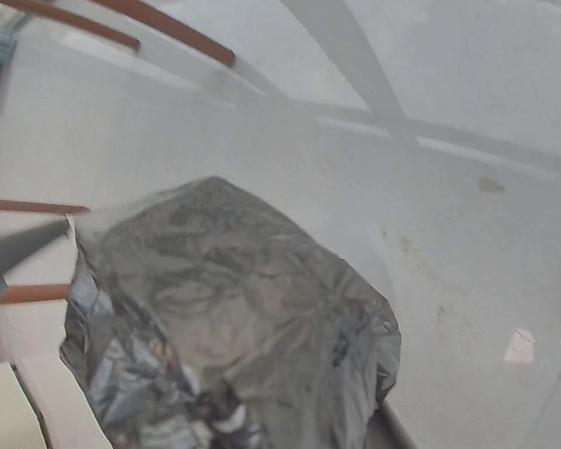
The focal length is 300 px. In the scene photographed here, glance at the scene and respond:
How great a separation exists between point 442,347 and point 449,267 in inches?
3.94

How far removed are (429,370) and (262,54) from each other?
511mm

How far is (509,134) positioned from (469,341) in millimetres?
247

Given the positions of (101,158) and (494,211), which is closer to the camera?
(494,211)

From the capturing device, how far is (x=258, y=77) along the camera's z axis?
0.453 metres

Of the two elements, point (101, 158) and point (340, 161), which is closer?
point (340, 161)

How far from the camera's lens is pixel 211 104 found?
506 mm

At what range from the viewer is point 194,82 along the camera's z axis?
0.531m

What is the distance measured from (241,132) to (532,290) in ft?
1.482

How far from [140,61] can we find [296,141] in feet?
1.547

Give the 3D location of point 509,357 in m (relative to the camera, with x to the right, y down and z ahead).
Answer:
(0.259, 0.157, 0.271)

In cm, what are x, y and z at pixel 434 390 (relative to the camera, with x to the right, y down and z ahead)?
(18.5, 21.1, 31.9)

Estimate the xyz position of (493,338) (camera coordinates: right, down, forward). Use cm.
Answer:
(24.0, 13.4, 28.3)

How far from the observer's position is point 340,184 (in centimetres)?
38.4

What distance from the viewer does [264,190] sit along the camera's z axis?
44.8 cm

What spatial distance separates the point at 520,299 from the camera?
10.48 inches

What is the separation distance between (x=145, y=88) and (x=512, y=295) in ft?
2.437

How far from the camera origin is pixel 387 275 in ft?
1.158

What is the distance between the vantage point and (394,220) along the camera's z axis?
347 millimetres

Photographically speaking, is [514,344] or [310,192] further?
[310,192]

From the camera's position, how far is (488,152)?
0.284 m
